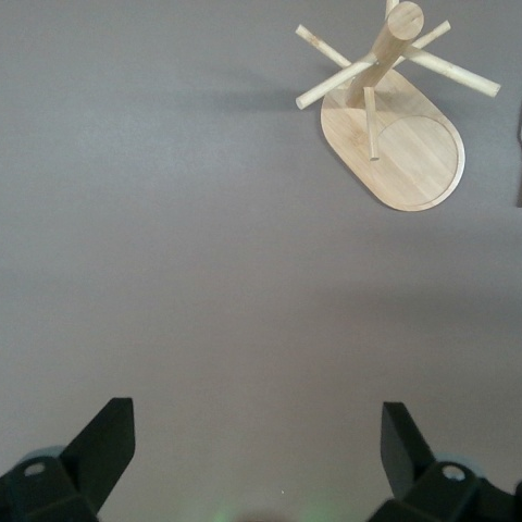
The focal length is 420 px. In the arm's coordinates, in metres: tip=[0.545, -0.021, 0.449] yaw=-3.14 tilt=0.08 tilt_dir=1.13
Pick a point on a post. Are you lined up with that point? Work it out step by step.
Post: at (390, 45)
Spot straight below the gripper: (289, 258)
Error right in the image ~ 0.084 m
Error up in the image ~ 0.195 m
Image right, in the arm's axes = (cos(yaw), sin(yaw)) = (cos(-3.14), sin(-3.14)) = (-1.000, -0.002)
Image up, in the arm's axes = (-sin(yaw), cos(yaw)) = (0.002, -1.000)
Move = error right * image right + error up * image up = 0.084 * (-1.000, -0.002) + 0.195 * (0.002, -1.000) = (-0.084, -0.195) m
Goal = tip + move = (0.545, -0.021) + (-0.084, -0.195) = (0.461, -0.216) m
Distance to move = sqrt((-0.084)**2 + (-0.195)**2) = 0.212 m
Lined up (within 0.02 m)? 0.212 >= 0.02, so no
